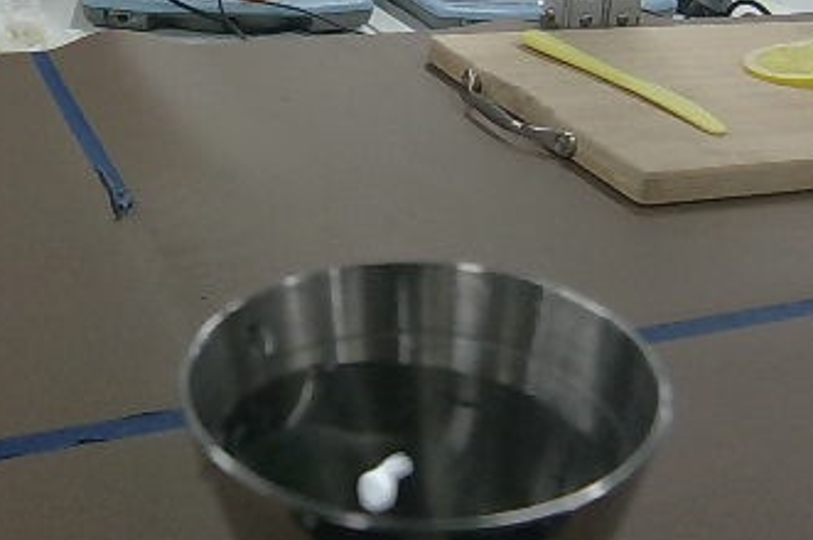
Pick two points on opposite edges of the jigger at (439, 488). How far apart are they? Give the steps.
Physical span ~ 6.6 cm
Endpoints: (212, 488), (630, 488)
Span in pixels = 630 - 212 = 418 px
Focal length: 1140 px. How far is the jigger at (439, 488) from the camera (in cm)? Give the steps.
Distance from the camera = focal length * physical span / span in pixels = 1140 * 6.6 / 418 = 18.0 cm
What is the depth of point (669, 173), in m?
0.531
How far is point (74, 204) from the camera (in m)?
0.502
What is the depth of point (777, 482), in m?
0.344
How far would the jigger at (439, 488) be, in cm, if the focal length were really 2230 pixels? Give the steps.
Distance from the camera = focal length * physical span / span in pixels = 2230 * 6.6 / 418 = 35.2 cm
